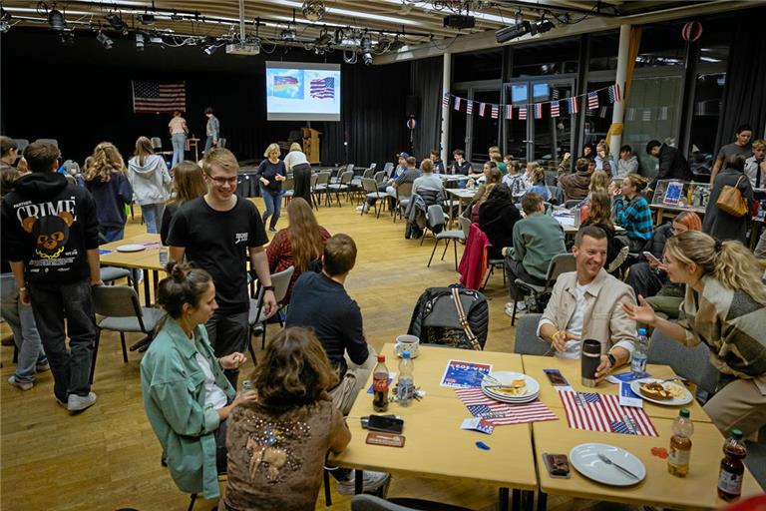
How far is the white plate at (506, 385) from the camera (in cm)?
254.7
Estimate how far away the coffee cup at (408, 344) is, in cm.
283.8
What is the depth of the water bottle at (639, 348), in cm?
268.9
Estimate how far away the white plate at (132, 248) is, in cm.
491.8
